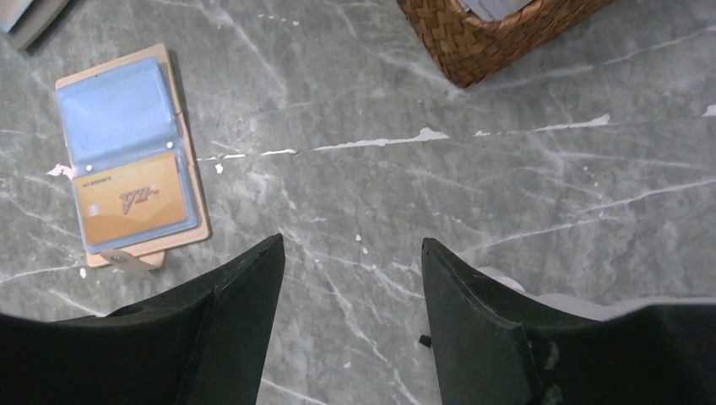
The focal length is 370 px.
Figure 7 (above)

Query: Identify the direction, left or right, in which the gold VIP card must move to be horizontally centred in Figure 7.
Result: right
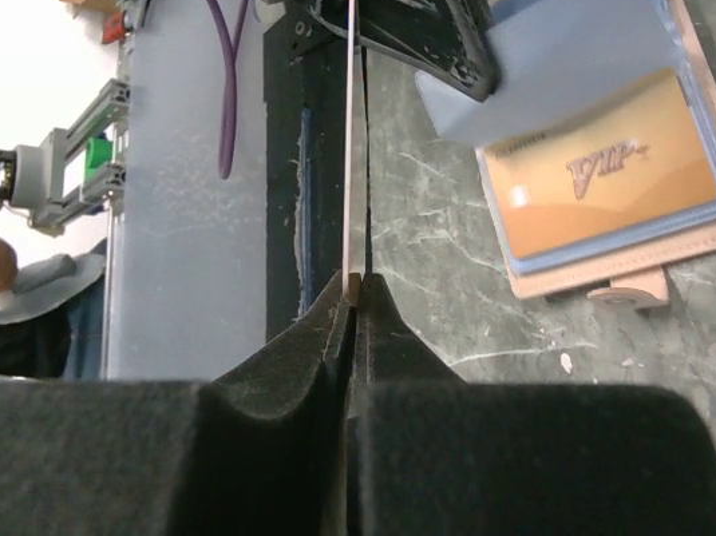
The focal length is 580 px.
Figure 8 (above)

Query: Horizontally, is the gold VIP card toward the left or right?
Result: right
